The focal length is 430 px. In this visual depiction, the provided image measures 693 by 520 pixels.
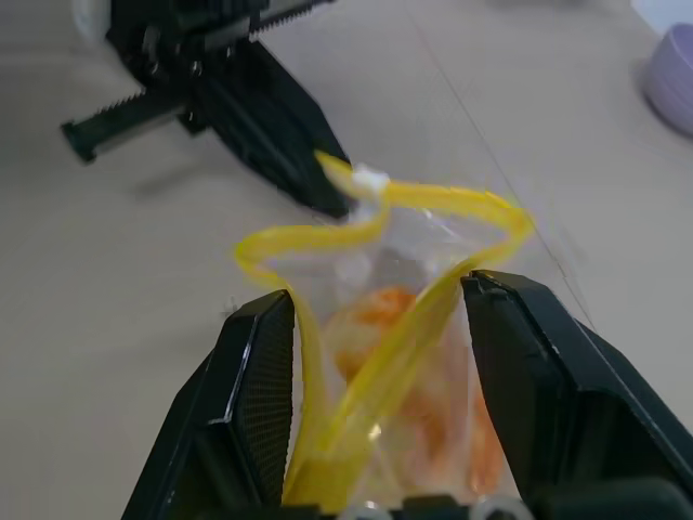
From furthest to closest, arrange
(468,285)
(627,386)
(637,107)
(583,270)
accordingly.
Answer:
(637,107) → (583,270) → (468,285) → (627,386)

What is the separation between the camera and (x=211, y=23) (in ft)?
0.453

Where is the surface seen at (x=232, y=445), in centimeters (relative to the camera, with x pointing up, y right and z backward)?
(-2.7, -1.6, -6.1)

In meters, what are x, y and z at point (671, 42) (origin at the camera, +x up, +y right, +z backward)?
(0.187, 0.285, -0.366)

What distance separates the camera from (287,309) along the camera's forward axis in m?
0.093

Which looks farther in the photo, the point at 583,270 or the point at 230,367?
the point at 583,270

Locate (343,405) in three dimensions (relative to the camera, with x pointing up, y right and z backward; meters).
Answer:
(-0.034, 0.000, -0.099)

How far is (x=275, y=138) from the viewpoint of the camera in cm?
14.6

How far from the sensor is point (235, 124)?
0.148m

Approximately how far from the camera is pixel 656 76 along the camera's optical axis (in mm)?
386

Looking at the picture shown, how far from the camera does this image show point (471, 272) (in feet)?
0.310

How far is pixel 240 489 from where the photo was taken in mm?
64

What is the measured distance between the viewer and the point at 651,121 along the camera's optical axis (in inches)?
15.06

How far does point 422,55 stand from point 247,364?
30.6 cm

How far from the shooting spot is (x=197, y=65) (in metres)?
0.145

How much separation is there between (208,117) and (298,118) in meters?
0.033

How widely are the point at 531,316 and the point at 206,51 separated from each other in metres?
0.134

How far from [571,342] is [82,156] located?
0.160 m

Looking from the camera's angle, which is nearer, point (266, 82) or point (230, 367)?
point (230, 367)

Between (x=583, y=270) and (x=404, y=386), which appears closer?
(x=404, y=386)

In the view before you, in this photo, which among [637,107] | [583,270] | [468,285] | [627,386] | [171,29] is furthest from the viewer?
[637,107]

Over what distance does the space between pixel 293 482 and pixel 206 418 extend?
0.127ft
